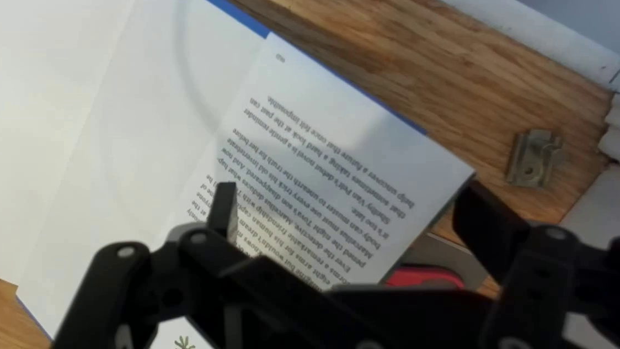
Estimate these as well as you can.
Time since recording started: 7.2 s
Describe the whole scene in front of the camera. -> An open book with a blue-edged cover lies on a wooden surface, with its printed text upside down to the camera. Black gripper parts reach in from the bottom of the view. A small metal piece and some pale objects are off to the right, and something red is partly hidden near the gripper.
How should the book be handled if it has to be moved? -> Hold it gently and support both sides so the pages don't bend or tear.
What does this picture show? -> It shows a black gripper over an open book on a wooden surface.
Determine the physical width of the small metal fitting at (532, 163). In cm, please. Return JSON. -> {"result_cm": 2.8}
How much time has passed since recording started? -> 7.2 seconds have passed since recording started.
